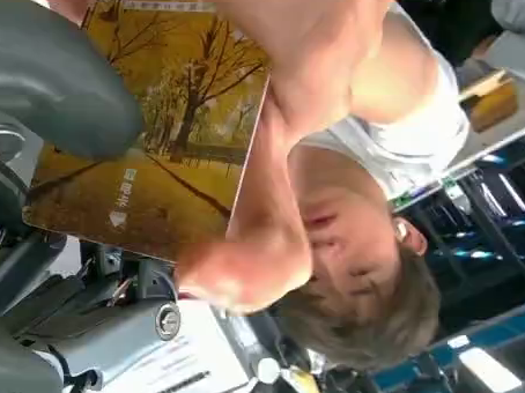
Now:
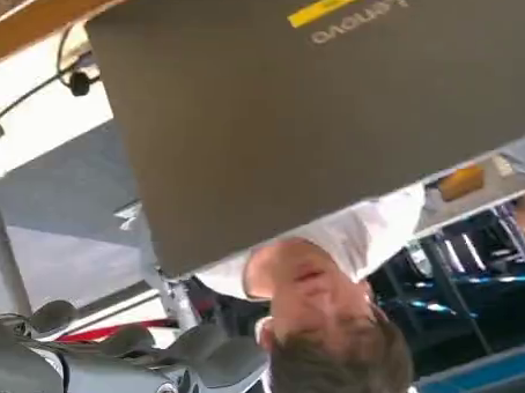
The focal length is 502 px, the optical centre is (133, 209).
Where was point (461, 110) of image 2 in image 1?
out of view
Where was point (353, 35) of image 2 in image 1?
out of view
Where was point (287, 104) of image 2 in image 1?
out of view
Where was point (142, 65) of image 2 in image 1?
out of view
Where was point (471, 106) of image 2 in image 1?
out of view
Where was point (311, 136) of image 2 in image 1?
out of view
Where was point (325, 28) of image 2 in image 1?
out of view
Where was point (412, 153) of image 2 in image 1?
out of view
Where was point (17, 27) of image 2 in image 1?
out of view
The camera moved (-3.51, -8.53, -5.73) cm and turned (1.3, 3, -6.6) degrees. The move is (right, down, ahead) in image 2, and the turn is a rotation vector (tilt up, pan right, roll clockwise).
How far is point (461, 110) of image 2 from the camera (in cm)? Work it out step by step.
Same point in image 1: out of view, so can't triangulate
Estimated depth ≈ 28.0 cm
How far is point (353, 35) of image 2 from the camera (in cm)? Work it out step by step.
Same point in image 1: out of view, so can't triangulate
Estimated depth ≈ 32.1 cm
